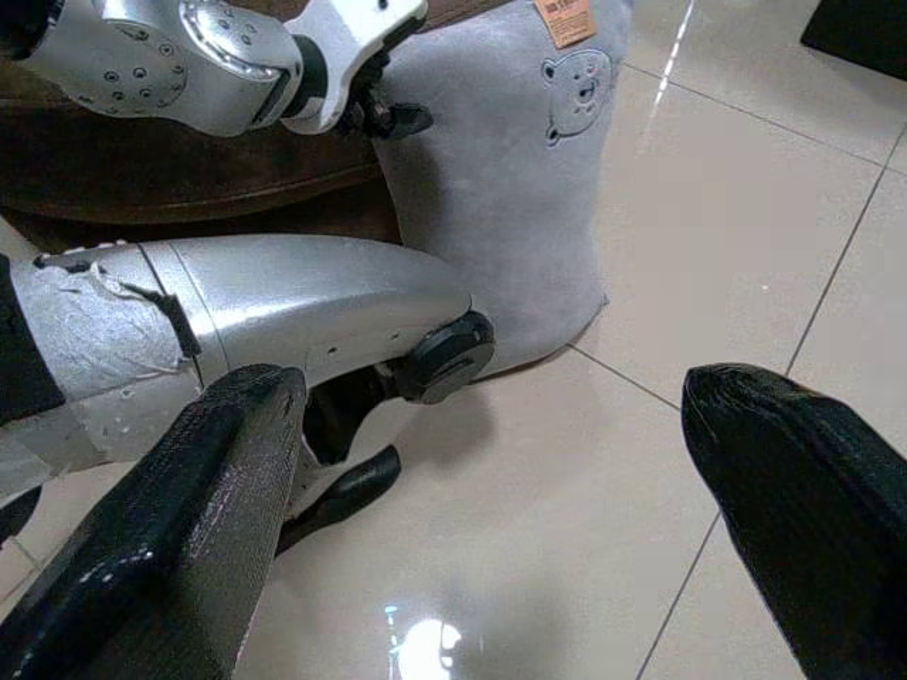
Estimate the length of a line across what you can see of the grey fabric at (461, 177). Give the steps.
Real size: about 19.9 cm
Edges: (385, 171), (596, 190)
Size in pixels = sqrt((596 - 385)^2 + (190 - 171)^2) = 212 px
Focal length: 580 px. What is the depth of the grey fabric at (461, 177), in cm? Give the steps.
Distance from the camera = focal length * real size / size in pixels = 580 * 19.9 / 212 = 54.4 cm
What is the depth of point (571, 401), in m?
0.681
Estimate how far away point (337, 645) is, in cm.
56.3
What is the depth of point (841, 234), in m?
0.788
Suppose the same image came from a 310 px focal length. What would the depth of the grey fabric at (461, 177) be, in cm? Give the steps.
Distance from the camera = focal length * real size / size in pixels = 310 * 19.9 / 212 = 29.1 cm
